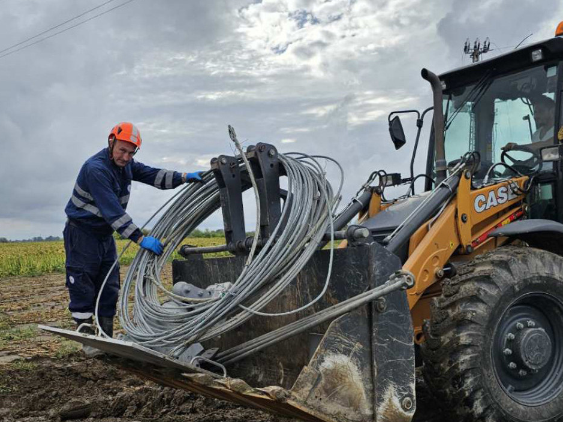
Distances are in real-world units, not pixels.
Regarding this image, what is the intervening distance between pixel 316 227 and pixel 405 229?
0.71 meters

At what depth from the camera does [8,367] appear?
6209 millimetres

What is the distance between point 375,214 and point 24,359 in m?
4.19

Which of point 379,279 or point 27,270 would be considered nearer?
point 379,279

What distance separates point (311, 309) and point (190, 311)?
0.79 m

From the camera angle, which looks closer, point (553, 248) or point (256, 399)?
point (256, 399)

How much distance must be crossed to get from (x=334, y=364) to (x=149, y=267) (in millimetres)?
1758

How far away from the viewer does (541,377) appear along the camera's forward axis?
13.1 ft

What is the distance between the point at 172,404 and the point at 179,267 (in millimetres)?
1084

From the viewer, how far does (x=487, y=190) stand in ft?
14.7

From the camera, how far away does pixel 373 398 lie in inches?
129

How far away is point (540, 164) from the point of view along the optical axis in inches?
196

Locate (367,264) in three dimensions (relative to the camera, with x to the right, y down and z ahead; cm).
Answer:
(48, 30, 348)

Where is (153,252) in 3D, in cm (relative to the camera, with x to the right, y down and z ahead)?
(-93, 30, 442)

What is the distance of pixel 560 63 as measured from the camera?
4.98m

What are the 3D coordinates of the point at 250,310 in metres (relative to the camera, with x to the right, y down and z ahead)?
(-0.18, 0.57, 3.48)

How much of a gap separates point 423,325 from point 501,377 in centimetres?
56

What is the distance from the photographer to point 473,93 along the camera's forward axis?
550 cm

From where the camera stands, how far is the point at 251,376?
4.22m

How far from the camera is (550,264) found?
3948mm

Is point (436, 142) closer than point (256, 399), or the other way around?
point (256, 399)

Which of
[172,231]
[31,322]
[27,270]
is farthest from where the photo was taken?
[27,270]

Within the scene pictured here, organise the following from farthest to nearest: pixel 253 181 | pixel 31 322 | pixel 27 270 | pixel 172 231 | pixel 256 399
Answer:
pixel 27 270 > pixel 31 322 > pixel 172 231 > pixel 253 181 > pixel 256 399
